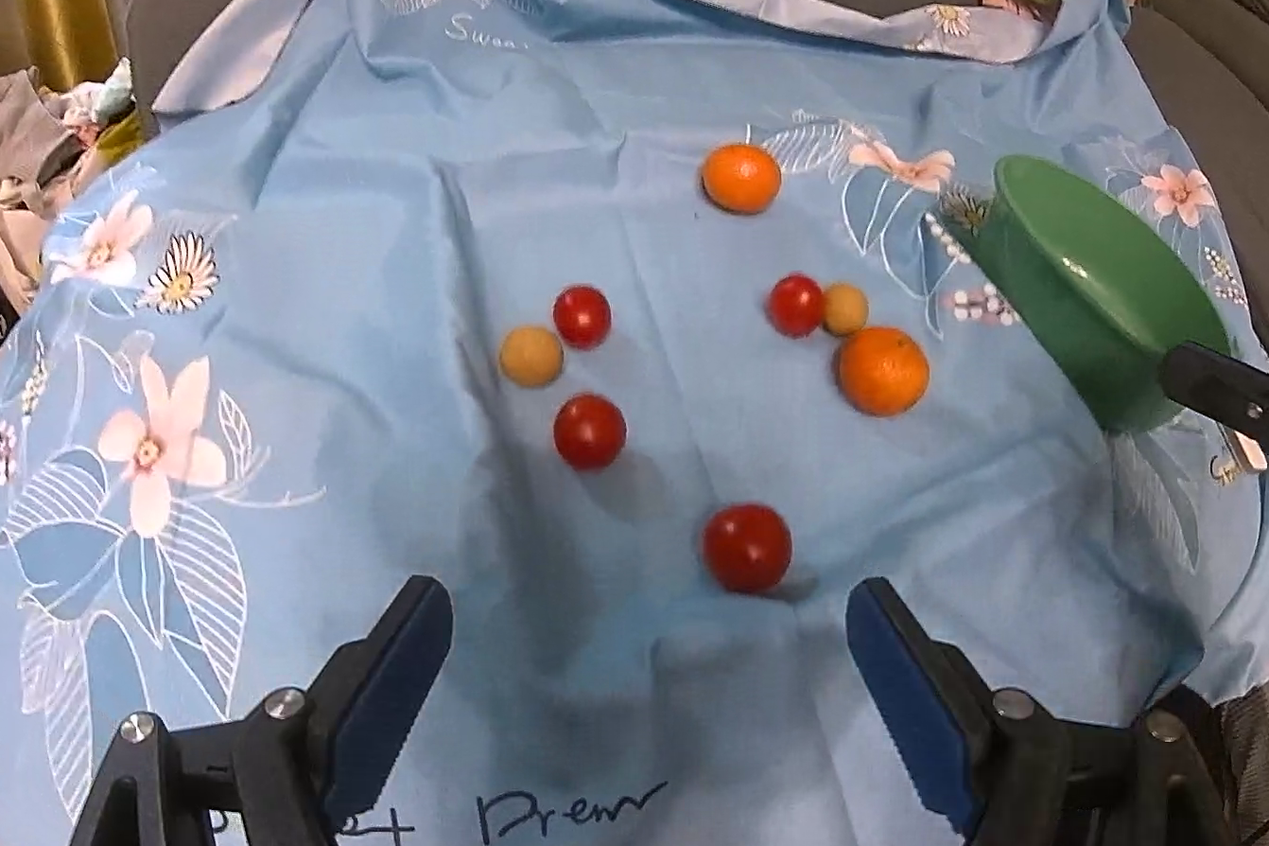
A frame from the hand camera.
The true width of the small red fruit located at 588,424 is three centimetres.
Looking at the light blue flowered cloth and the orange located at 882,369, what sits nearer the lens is the light blue flowered cloth.
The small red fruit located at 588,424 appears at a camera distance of twenty-one centimetres.
